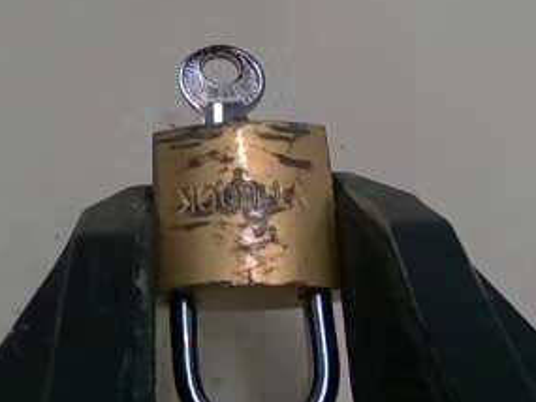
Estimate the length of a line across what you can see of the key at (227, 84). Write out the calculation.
Physical size: about 1.3 cm
Endpoints: (179, 84), (264, 84)
Size in the image = 264 - 179 = 85 px
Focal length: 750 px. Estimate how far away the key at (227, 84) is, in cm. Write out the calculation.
Depth = focal length * physical size / size in the image = 750 * 1.3 / 85 = 11.5 cm
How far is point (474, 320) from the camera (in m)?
0.067
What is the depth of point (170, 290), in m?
0.091
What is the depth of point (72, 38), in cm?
13.9
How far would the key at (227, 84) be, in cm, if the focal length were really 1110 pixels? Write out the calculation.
Depth = focal length * physical size / size in the image = 1110 * 1.3 / 85 = 17.0 cm
